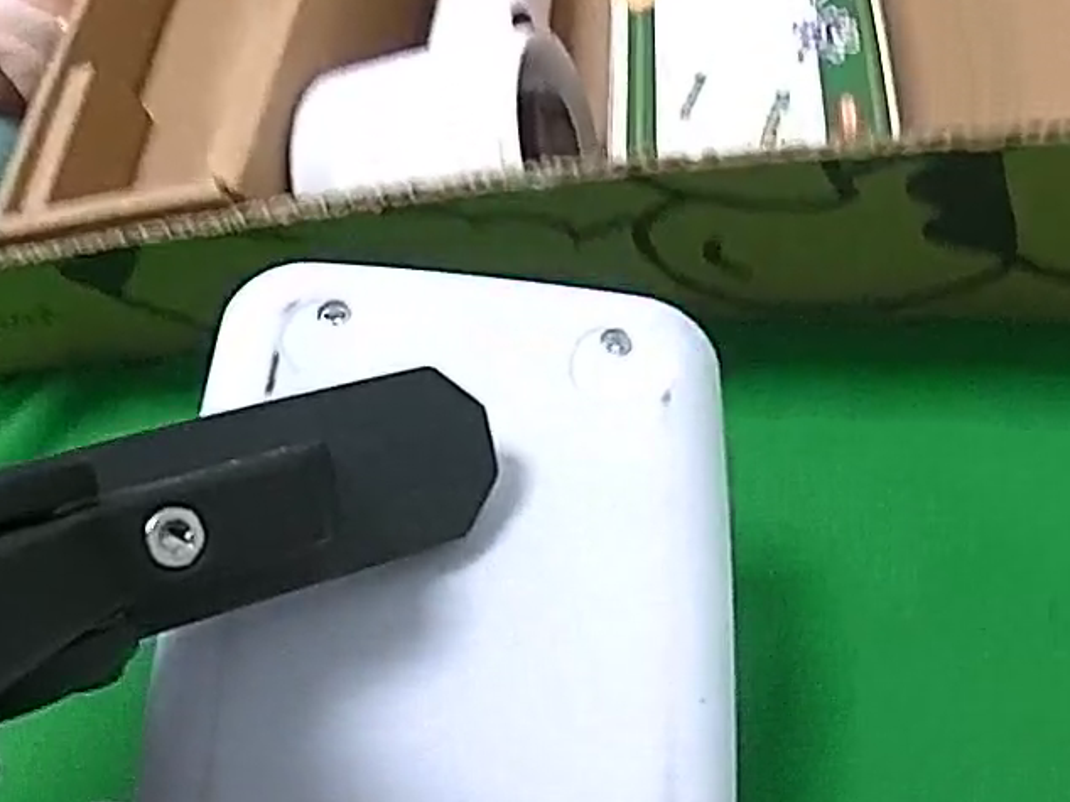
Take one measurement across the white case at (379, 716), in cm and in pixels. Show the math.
True size ≈ 6.6 cm
Endpoints: (148, 694), (733, 752)
Apparent size = √((733 - 148)² + (752 - 694)²) = 588 px
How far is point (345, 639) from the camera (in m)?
0.12
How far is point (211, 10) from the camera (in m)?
0.28
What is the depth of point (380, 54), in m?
0.25
